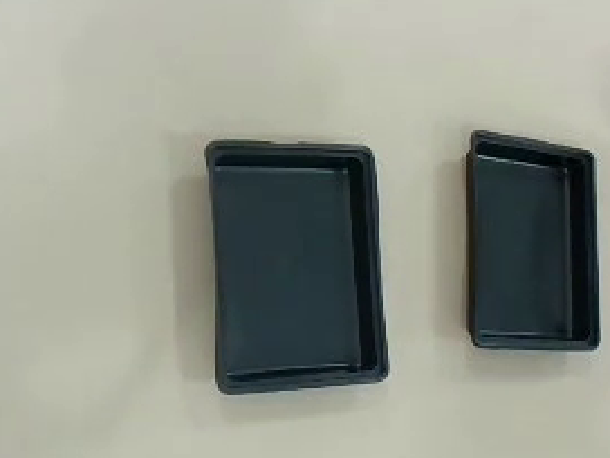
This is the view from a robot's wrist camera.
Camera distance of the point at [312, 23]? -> 68.7 cm, roughly.
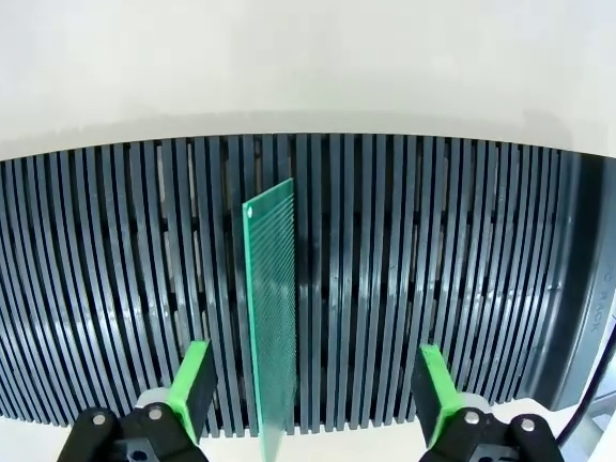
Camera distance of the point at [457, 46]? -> 19.3 cm, roughly.
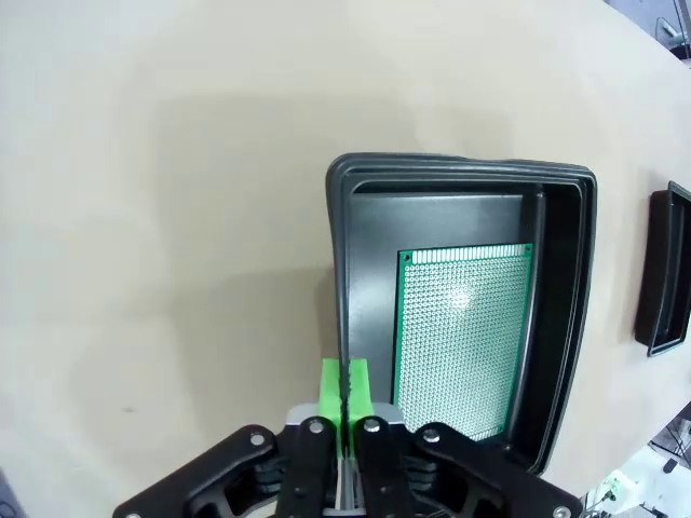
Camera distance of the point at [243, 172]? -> 18.6 cm, roughly.
